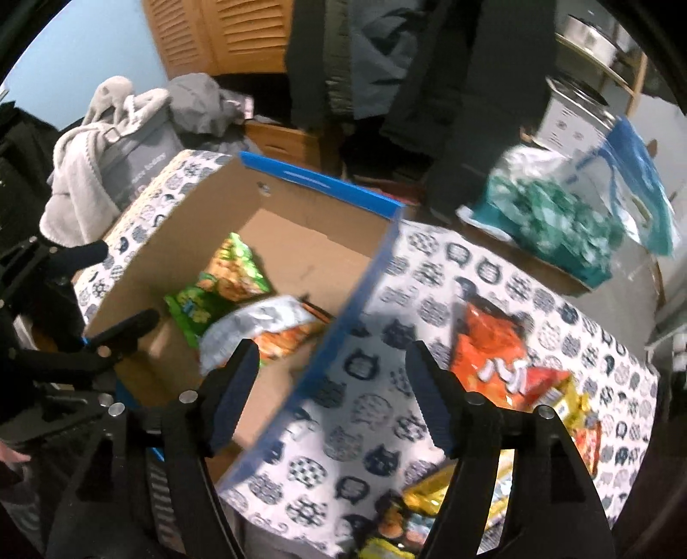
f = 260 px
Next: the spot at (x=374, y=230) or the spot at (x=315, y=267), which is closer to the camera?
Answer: the spot at (x=374, y=230)
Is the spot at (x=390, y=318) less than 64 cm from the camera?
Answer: yes
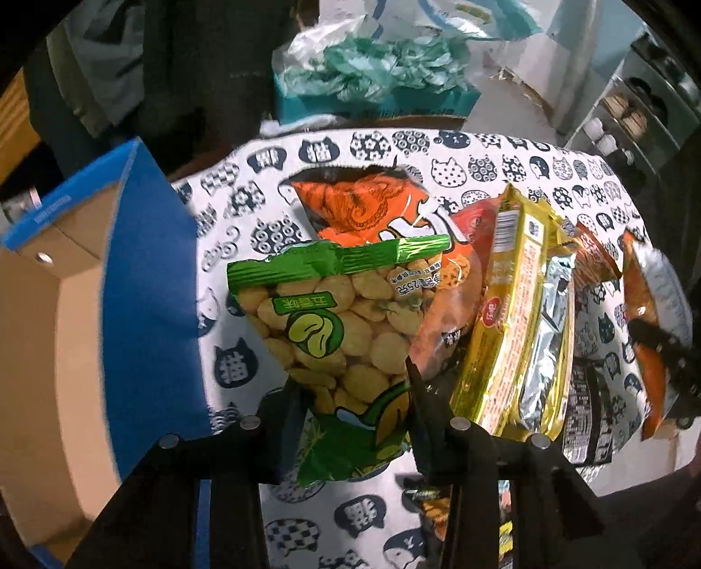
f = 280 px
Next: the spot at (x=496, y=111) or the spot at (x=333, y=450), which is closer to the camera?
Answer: the spot at (x=333, y=450)
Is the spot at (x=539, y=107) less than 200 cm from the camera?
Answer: yes
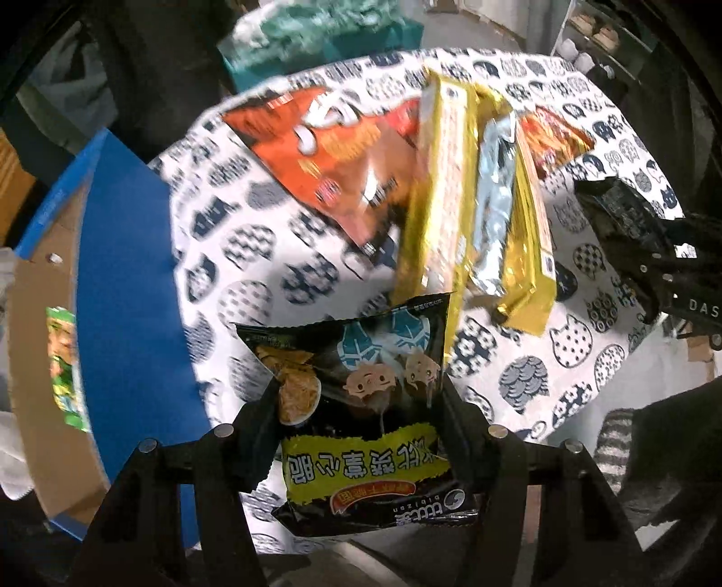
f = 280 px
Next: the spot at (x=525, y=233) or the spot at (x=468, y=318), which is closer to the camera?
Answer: the spot at (x=525, y=233)
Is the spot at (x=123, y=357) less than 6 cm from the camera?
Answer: no
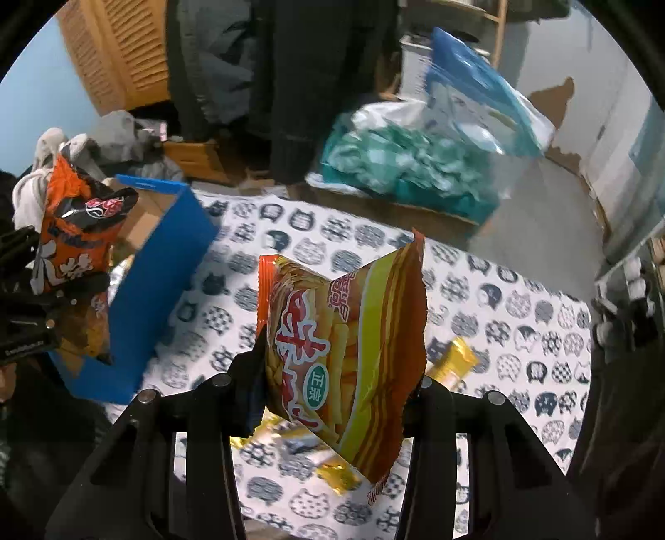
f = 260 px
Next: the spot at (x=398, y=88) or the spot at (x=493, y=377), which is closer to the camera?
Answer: the spot at (x=493, y=377)
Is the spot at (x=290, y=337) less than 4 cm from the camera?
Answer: no
